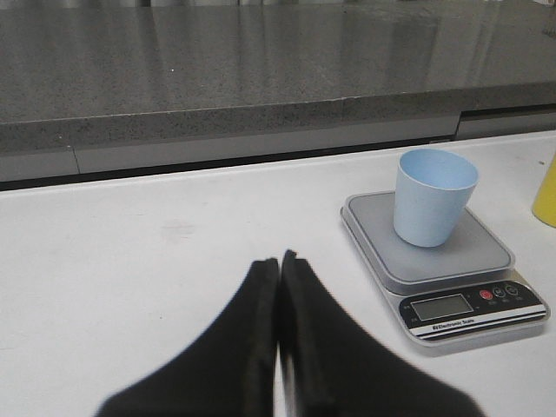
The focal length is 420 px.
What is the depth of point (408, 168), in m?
0.445
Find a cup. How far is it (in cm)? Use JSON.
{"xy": [437, 180], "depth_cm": 45.3}
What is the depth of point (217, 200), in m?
0.564
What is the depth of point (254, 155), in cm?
64.9
